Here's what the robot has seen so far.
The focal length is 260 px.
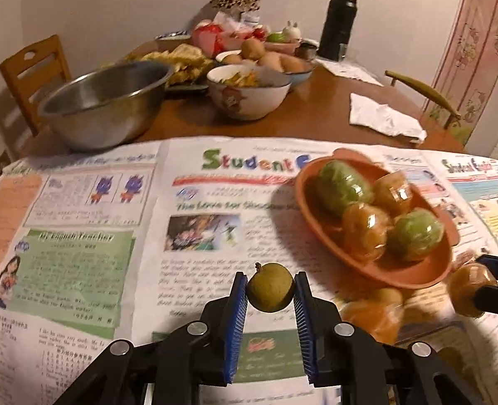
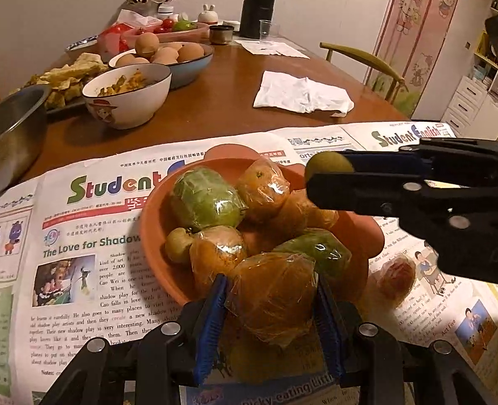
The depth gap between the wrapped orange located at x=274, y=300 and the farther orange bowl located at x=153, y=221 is 2.8 inches.
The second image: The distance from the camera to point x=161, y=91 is 10.3 inches.
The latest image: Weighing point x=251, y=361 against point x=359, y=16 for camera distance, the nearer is point x=251, y=361.
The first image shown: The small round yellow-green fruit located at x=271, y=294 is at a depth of 4.2 inches.
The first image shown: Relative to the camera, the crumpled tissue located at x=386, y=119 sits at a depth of 16.1 inches.
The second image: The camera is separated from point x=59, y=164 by 9.1 inches.
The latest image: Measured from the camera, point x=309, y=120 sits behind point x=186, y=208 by 6.7 inches.
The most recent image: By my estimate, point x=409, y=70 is 61.5 inches from the camera.
